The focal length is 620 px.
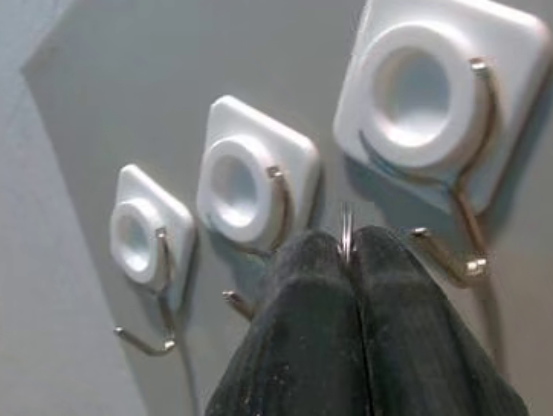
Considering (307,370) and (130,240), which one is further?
(130,240)

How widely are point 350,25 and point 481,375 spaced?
0.315 feet

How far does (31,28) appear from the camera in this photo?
265mm

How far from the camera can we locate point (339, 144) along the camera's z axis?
147 millimetres

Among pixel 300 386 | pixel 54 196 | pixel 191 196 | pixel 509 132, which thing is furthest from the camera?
pixel 54 196

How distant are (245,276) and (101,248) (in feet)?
0.316

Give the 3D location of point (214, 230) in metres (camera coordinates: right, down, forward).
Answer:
(-0.019, 0.007, 0.191)

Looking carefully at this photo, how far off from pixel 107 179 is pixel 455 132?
160mm

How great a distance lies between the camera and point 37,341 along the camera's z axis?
0.344 m

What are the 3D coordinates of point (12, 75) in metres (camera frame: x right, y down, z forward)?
(-0.121, -0.060, 0.289)

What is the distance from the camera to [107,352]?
0.277 metres

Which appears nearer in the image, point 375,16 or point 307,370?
point 307,370

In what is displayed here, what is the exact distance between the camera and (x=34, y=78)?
274 mm

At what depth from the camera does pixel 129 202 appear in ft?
0.713

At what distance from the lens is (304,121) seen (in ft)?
0.515

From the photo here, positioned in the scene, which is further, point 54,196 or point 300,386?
point 54,196

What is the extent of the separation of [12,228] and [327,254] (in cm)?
28.5

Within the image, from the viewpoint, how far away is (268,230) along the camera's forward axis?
16.9 cm

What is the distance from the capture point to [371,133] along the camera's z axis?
13.4cm

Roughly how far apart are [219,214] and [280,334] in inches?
4.51

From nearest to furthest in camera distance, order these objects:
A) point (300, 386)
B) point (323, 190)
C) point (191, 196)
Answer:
point (300, 386) < point (323, 190) < point (191, 196)

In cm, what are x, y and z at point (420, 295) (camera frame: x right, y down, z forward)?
(1.7, 1.1, 7.3)

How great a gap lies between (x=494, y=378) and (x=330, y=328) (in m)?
0.018
